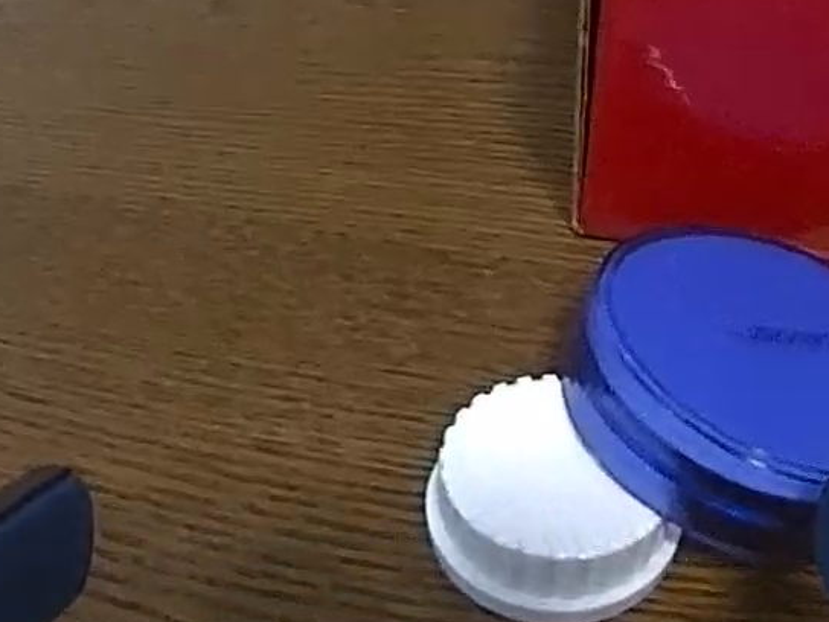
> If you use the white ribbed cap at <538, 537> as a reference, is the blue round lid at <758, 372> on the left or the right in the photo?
right
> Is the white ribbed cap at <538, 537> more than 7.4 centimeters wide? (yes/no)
no
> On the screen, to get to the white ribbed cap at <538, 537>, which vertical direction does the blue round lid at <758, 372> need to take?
down
